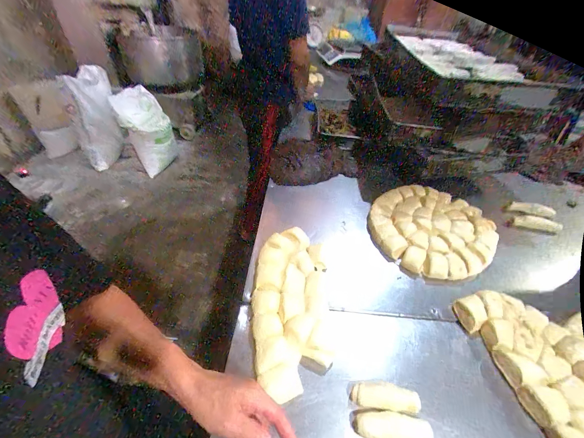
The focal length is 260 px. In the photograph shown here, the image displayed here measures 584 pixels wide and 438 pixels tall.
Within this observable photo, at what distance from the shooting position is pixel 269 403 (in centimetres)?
31.8

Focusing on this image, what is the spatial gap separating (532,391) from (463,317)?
0.139 meters

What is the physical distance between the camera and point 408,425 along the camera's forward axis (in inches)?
15.45

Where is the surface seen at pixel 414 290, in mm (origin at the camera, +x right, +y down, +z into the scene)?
(274, 159, 584)

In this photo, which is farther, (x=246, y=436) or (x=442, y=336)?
(x=442, y=336)

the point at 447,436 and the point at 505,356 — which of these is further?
the point at 505,356

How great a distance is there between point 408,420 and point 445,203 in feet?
1.932

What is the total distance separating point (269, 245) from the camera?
0.599m

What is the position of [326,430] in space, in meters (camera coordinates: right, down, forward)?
(0.052, 0.322, 0.399)

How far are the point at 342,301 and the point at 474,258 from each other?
0.346 meters

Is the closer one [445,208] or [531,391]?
[531,391]

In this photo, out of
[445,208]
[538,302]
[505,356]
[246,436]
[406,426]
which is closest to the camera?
[246,436]

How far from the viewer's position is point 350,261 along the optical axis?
655 millimetres

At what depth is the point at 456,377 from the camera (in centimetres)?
45.9

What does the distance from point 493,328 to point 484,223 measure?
0.312 metres

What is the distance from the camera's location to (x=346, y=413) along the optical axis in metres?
0.413

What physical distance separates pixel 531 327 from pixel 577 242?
1.206ft

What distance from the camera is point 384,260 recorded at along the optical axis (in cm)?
64.6

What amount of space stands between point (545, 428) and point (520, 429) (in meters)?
0.034

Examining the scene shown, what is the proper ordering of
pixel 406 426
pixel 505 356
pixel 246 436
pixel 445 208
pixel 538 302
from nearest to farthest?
pixel 246 436, pixel 406 426, pixel 505 356, pixel 538 302, pixel 445 208

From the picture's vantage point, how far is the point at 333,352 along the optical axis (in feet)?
1.564

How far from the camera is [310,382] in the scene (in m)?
0.443

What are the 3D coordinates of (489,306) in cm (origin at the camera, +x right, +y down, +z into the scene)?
(40.0, 17.7, 53.1)
